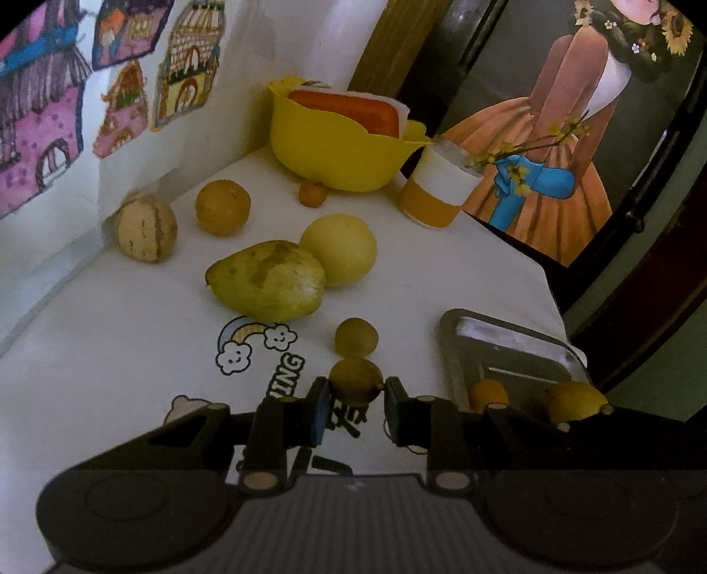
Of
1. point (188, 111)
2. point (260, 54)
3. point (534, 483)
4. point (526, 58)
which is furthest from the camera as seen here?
point (526, 58)

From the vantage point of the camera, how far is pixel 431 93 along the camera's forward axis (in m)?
0.581

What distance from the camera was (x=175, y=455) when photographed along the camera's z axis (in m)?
0.064

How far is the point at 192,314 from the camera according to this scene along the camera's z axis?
7.45 inches

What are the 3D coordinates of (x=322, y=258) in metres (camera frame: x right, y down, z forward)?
(-0.023, -0.033, 0.225)

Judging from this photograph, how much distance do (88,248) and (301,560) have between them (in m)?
0.236

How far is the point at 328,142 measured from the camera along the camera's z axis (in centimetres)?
29.7

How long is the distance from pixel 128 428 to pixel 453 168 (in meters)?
0.382

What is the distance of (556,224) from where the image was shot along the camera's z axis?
2.541ft

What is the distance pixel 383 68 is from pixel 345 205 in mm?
245

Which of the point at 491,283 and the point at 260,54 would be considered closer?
the point at 260,54

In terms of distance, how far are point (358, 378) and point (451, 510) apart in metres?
0.092

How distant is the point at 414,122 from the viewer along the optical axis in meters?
0.401

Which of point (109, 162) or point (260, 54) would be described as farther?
point (260, 54)

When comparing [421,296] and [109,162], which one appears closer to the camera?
[109,162]

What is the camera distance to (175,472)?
0.057 meters

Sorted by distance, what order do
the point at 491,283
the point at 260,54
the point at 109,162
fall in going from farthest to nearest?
the point at 491,283 > the point at 260,54 > the point at 109,162

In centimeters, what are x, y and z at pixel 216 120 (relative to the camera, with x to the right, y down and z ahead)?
(-13.3, -17.7, 25.6)

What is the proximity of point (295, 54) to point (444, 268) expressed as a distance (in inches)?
13.41

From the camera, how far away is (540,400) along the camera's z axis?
257 millimetres

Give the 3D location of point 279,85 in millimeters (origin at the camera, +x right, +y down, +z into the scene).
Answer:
(-97, -278, 337)

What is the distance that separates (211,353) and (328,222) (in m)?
0.119

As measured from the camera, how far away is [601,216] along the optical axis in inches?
28.98
